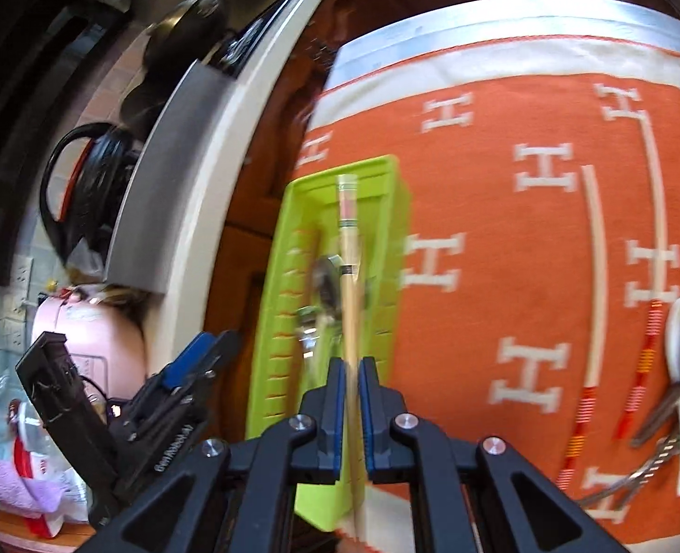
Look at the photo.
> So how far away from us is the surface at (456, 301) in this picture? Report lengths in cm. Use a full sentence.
The surface at (456, 301) lies at roughly 19.2 centimeters from the camera.
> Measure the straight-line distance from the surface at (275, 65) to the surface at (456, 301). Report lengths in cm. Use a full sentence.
The distance separating the surface at (275, 65) and the surface at (456, 301) is roughly 43.3 centimeters.
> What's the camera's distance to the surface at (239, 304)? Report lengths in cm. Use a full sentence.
Along the camera's viewing axis, the surface at (239, 304) is 37.8 centimeters out.
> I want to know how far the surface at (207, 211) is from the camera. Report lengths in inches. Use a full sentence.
The surface at (207, 211) sits 12.3 inches from the camera.
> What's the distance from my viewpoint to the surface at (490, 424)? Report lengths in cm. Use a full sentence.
Looking through the camera, the surface at (490, 424) is about 15.4 centimeters away.
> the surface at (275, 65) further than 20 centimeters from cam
Yep.
